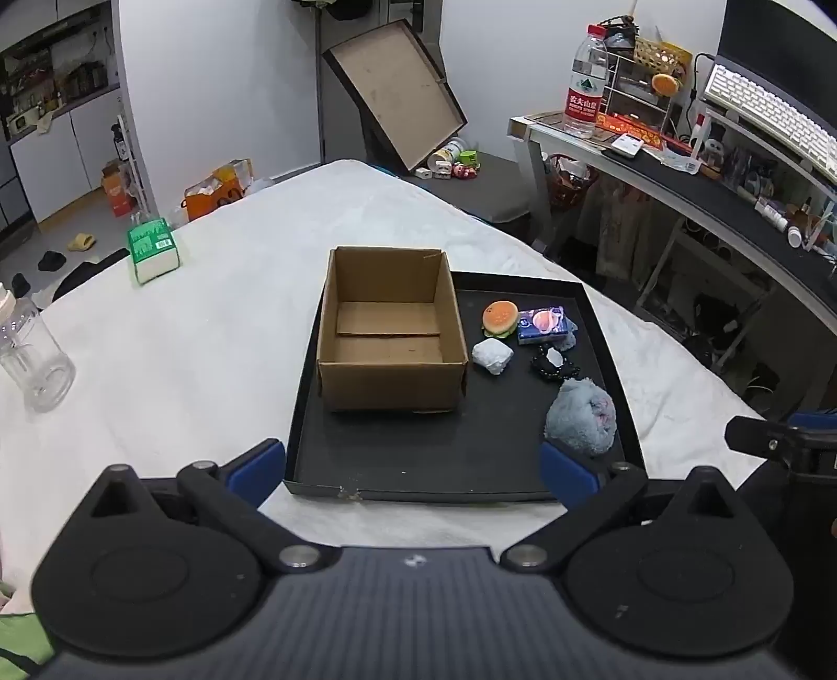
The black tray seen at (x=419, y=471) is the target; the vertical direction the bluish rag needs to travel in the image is down.
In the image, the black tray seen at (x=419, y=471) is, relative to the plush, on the left.
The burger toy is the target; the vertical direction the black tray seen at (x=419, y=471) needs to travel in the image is up.
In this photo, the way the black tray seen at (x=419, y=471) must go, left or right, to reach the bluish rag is right.
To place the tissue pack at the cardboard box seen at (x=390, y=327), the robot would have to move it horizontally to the left in the image.
